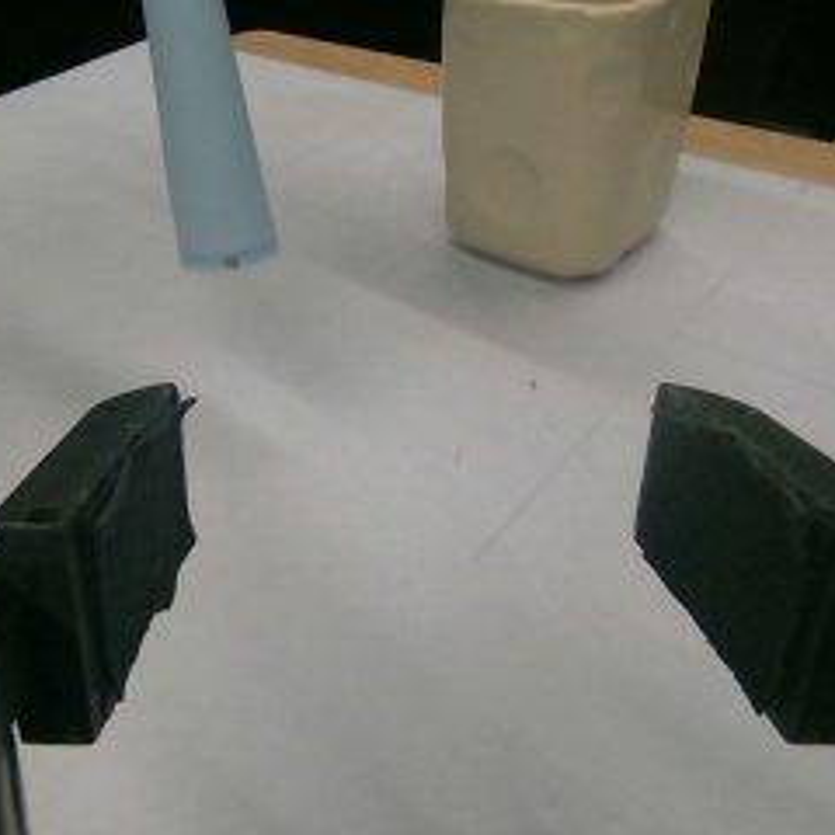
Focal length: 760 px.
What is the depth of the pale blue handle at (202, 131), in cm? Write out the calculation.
Real size ≈ 2.5 cm
Opposite edges: (165, 139), (250, 122)
Size in the image = sqrt((250 - 165)^2 + (139 - 122)^2) = 87 px
Distance from the camera = focal length * real size / size in the image = 760 * 2.5 / 87 = 21.8 cm
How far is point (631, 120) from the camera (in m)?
0.266
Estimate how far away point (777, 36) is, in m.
1.372
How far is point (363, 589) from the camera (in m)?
0.215
